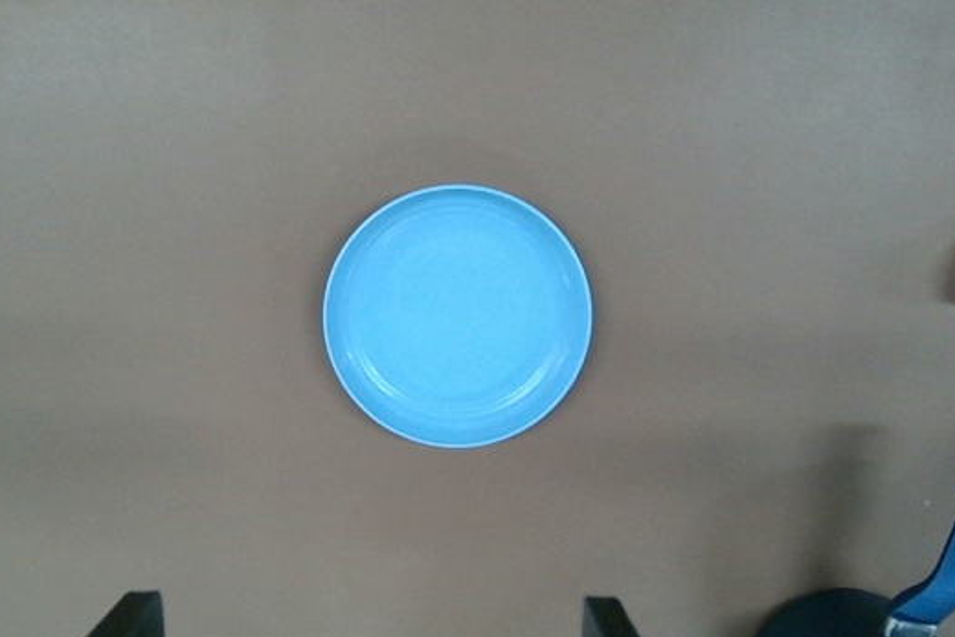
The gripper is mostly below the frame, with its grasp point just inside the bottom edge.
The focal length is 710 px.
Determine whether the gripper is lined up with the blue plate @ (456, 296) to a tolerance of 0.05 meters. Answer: no
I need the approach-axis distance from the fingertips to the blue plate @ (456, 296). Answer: around 15.0 inches
